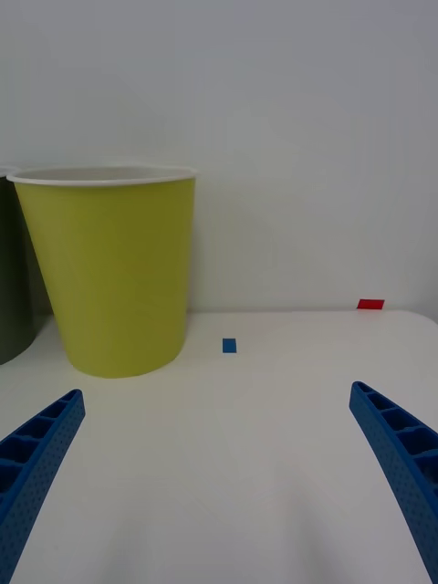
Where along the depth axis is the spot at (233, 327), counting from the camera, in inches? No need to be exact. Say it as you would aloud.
Twenty-two inches.

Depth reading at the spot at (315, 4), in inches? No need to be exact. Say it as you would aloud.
Seventeen inches.

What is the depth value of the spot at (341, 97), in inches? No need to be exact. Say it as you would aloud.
Eighteen inches.

